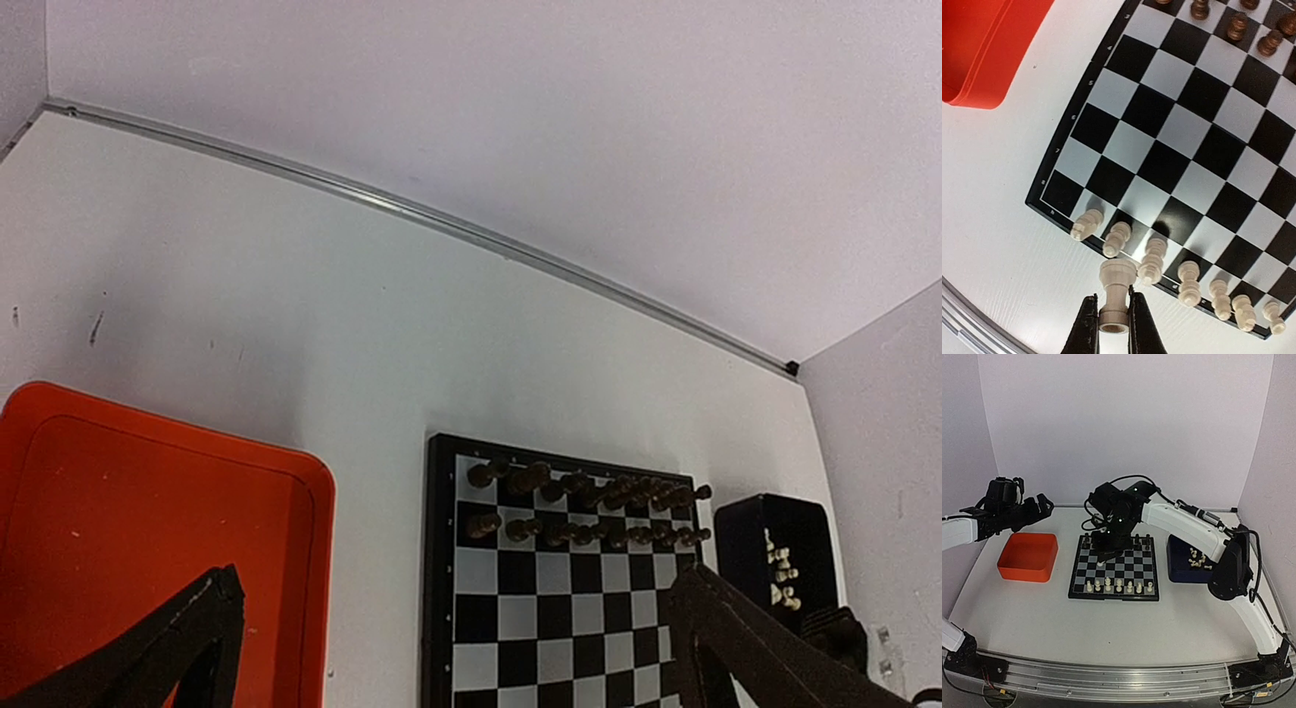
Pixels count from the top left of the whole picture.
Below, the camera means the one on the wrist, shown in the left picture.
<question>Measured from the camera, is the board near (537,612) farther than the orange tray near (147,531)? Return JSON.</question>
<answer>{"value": true}</answer>
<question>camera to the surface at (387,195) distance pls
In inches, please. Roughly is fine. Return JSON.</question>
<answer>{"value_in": 18}</answer>
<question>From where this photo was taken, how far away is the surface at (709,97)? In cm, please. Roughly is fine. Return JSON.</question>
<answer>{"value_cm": 36}</answer>
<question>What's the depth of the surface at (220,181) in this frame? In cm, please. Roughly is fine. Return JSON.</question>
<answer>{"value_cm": 37}</answer>
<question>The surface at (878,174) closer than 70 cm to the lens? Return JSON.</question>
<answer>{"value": true}</answer>
